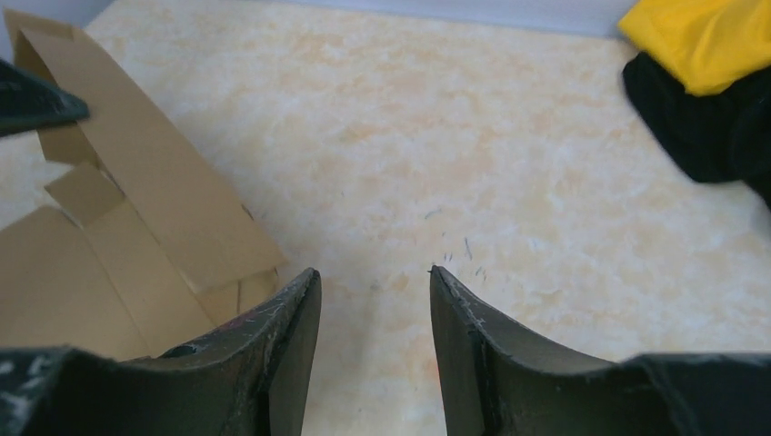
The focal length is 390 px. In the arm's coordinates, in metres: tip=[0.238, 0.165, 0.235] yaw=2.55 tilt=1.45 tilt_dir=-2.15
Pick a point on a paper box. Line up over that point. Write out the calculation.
Paper box: at (135, 267)
Going straight down, the gripper lands at: (405, 388)
Gap right in the image ≈ -0.290 m
Gap up in the image ≈ 0.125 m
Image right, in the arm's axes = (cos(yaw), sin(yaw)) = (cos(2.55), sin(2.55)) = (-0.830, 0.558)
Image up, in the arm's axes = (-sin(yaw), cos(yaw)) = (-0.558, -0.830)
Move = gap right * image right + gap up * image up = -0.290 * (-0.830, 0.558) + 0.125 * (-0.558, -0.830) = (0.171, -0.266) m
Target = tip + move = (0.238, 0.165) + (0.171, -0.266) = (0.409, -0.101) m
Distance to move = sqrt(0.171^2 + (-0.266)^2) = 0.316 m
Lined up before the move (within 0.02 m)? 0.316 >= 0.02, so no
